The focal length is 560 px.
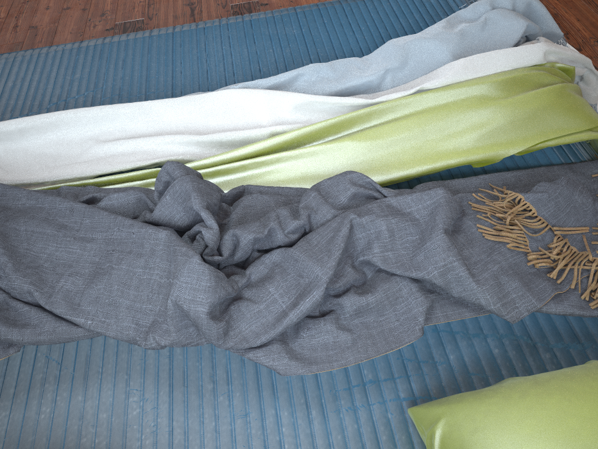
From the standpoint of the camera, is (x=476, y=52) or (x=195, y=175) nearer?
(x=195, y=175)

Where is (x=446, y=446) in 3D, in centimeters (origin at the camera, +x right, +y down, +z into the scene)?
(21, 32, 88)

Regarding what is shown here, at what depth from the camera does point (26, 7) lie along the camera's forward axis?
2.61 m

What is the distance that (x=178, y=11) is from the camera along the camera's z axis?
247 cm

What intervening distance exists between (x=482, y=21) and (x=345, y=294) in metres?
0.97

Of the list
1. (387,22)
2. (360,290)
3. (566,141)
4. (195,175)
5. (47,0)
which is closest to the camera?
(360,290)

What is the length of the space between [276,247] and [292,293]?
133 millimetres

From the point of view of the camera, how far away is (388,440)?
3.27 feet

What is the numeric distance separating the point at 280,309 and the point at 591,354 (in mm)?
559

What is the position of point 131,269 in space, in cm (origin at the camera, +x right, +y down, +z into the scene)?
(-30, 8, 105)

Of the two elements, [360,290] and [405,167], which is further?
[405,167]

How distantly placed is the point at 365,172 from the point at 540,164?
0.43 m

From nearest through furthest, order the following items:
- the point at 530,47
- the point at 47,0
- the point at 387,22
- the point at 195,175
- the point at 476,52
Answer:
1. the point at 195,175
2. the point at 530,47
3. the point at 476,52
4. the point at 387,22
5. the point at 47,0

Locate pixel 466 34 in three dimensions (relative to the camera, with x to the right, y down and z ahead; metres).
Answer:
(0.48, -0.54, 1.54)

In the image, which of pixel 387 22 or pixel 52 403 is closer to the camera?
pixel 52 403

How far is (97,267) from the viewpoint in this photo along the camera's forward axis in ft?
3.54

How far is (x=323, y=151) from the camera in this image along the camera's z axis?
130cm

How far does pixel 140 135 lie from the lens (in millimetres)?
1452

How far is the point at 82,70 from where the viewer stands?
173 cm

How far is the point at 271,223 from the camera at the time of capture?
1.08 m

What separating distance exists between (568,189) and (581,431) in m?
0.52

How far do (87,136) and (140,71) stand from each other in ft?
1.12

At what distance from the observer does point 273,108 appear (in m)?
1.43
